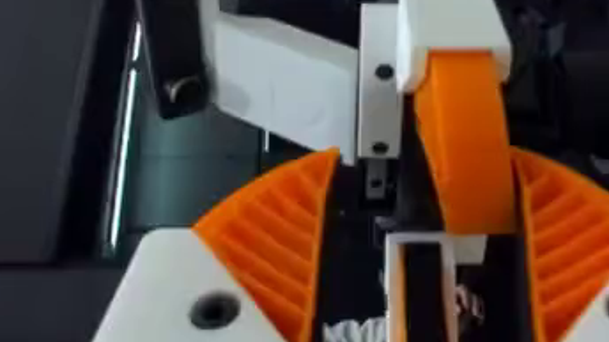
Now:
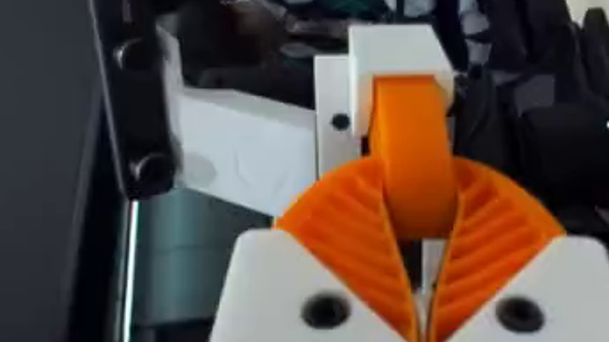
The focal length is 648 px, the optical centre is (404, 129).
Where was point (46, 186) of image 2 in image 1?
[42, 84]
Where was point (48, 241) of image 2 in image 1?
[42, 139]
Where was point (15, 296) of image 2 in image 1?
[7, 189]
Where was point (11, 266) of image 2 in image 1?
[5, 160]
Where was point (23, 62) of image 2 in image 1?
out of view
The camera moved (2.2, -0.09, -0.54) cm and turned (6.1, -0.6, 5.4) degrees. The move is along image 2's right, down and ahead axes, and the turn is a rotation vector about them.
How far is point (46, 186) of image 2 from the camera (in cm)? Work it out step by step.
Same point in image 1: (42, 84)
Lens distortion: small
With the camera's turn undone = (42, 84) rotated by (-6.1, 0.6, -5.4) degrees = (51, 187)
Disparity in x = 51 - 46 = 5 px, too small to triangulate
Depth ~ 257.2 cm
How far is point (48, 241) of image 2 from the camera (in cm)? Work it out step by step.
Same point in image 1: (42, 139)
Lens distortion: small
With the camera's turn undone = (42, 139) rotated by (-6.1, 0.6, -5.4) degrees = (53, 242)
Disparity in x = 53 - 48 = 5 px, too small to triangulate
Depth ~ 245.4 cm
